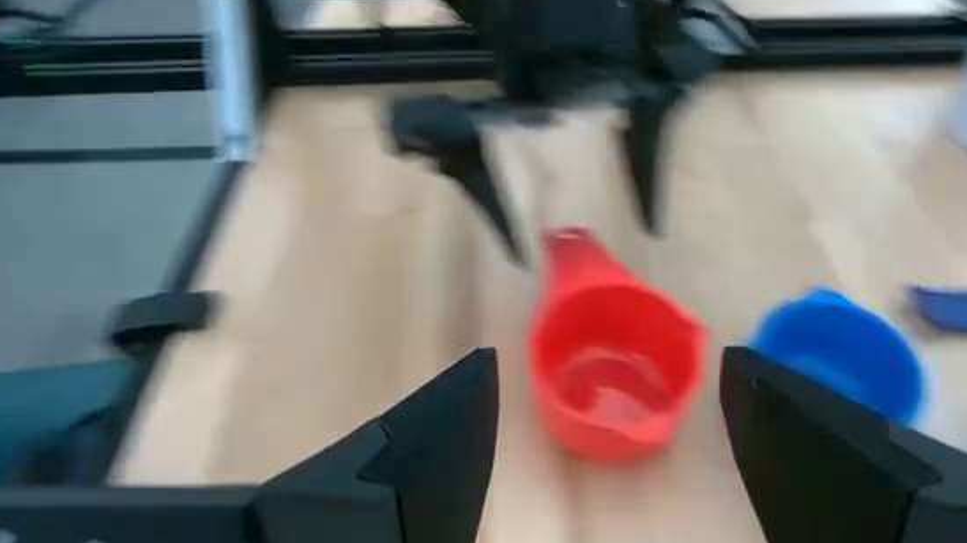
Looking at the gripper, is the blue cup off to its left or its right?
right

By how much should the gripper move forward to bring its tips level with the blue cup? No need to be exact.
18 cm

